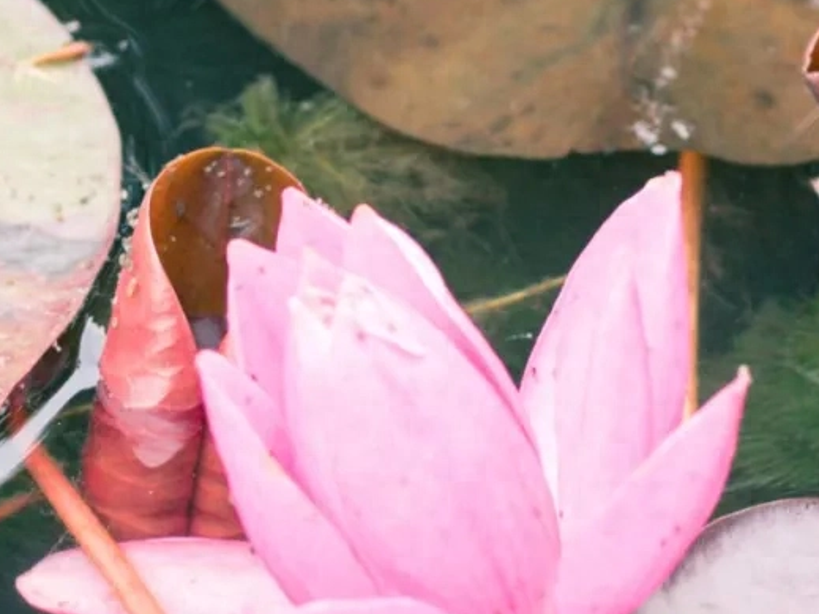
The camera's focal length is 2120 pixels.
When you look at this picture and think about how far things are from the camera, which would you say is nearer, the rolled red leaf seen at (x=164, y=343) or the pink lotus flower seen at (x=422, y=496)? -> pink lotus flower
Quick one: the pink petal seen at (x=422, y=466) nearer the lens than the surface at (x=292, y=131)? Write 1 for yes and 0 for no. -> 1
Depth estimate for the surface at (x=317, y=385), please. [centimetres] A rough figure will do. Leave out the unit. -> 32
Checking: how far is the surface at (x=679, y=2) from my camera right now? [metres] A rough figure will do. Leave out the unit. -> 0.46
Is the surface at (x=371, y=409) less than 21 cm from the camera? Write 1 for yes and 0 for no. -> 0
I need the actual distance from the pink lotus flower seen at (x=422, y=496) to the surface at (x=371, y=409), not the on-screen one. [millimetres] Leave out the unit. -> 16
